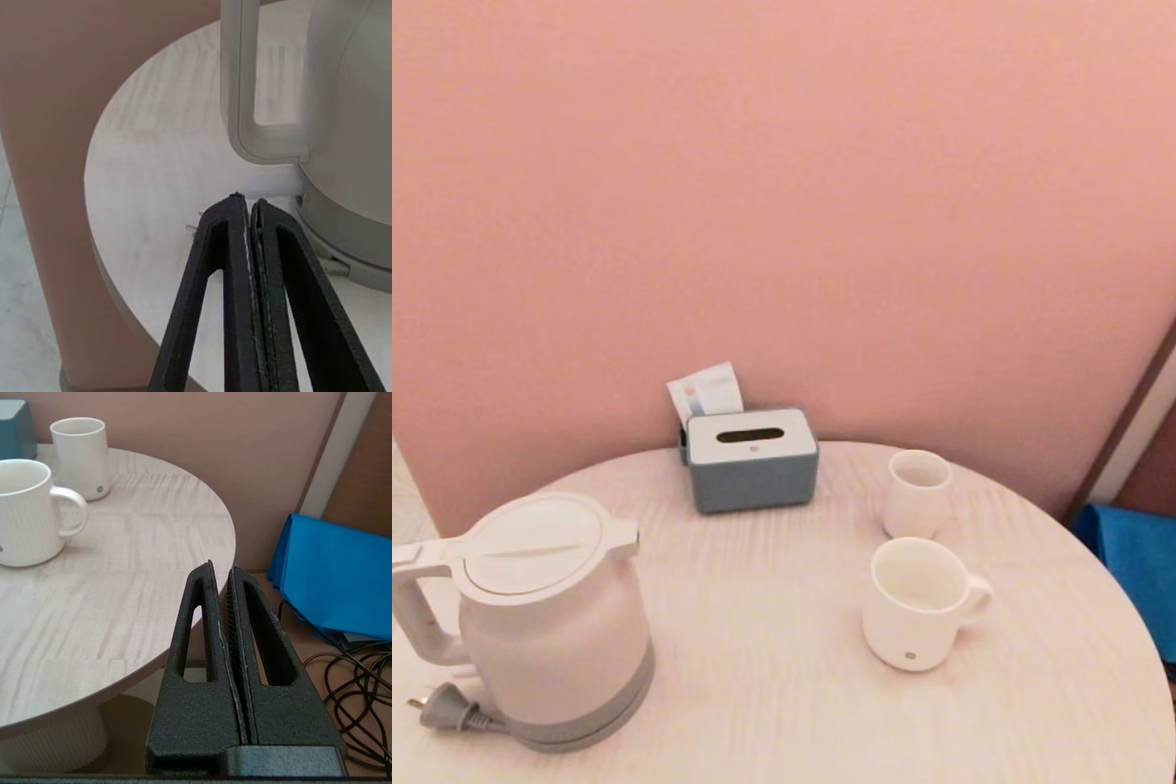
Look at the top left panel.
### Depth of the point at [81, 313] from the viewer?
41.7 inches.

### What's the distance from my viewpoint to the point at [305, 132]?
13.6 inches.

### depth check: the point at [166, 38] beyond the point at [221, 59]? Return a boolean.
True

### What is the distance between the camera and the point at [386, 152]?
12.2 inches.

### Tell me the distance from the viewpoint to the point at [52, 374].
49.9 inches.

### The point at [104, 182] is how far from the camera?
17.5 inches.

